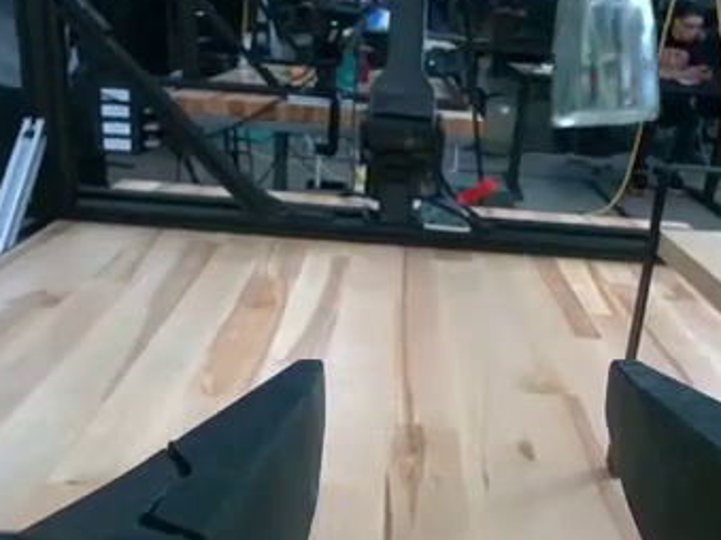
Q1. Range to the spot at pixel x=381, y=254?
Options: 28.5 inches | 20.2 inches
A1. 28.5 inches

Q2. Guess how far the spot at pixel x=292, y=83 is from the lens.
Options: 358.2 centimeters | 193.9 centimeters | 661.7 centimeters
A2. 193.9 centimeters

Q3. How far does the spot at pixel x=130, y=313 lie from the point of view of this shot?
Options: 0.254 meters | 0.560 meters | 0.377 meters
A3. 0.560 meters

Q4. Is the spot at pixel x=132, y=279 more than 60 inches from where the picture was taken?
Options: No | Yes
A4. No

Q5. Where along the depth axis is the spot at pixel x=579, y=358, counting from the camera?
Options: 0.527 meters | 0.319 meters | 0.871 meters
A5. 0.527 meters

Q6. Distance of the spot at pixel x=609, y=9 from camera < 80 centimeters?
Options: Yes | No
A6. Yes

